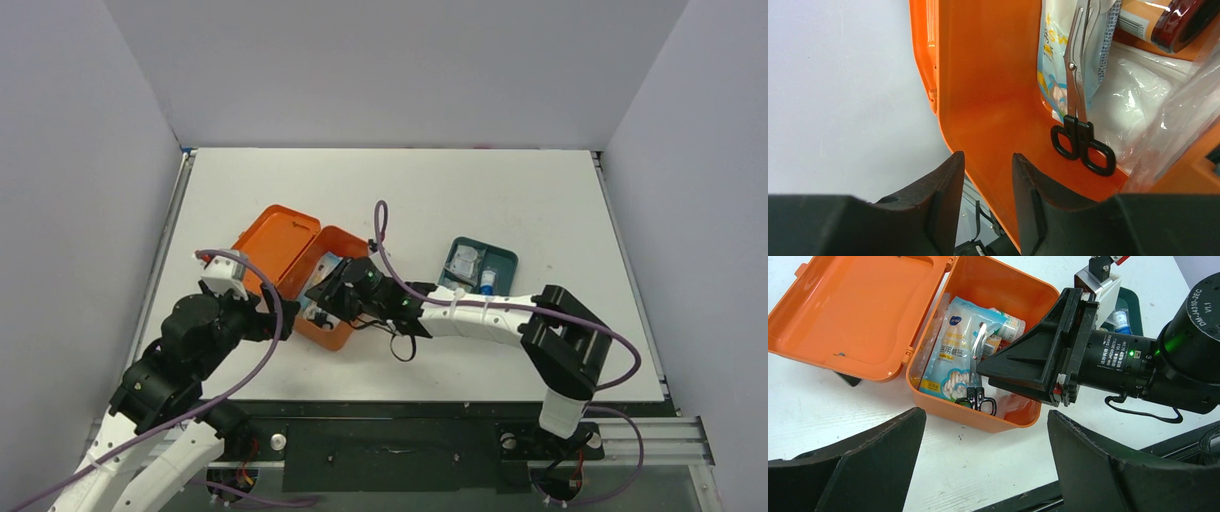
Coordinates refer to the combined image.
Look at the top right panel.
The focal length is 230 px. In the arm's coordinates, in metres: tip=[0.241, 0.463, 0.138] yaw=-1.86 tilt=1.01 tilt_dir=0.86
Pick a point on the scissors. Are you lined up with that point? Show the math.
Scissors: at (1075, 90)
Where the gripper would land if lowered straight down: (1067, 123)
Offset right in the image ~ 0.005 m
Offset up in the image ~ 0.031 m
Image right, in the arm's axes = (cos(yaw), sin(yaw)) = (cos(-1.86), sin(-1.86)) = (-0.285, -0.958)
Image up, in the arm's axes = (-sin(yaw), cos(yaw)) = (0.958, -0.285)
Move = offset right * image right + offset up * image up = 0.005 * (-0.285, -0.958) + 0.031 * (0.958, -0.285) = (0.028, -0.014) m
Goal = tip + move = (0.241, 0.463) + (0.028, -0.014) = (0.269, 0.449) m
Length of the move = sqrt(0.028**2 + (-0.014)**2) = 0.031 m
Lined up (within 0.02 m)? 0.031 >= 0.02, so no
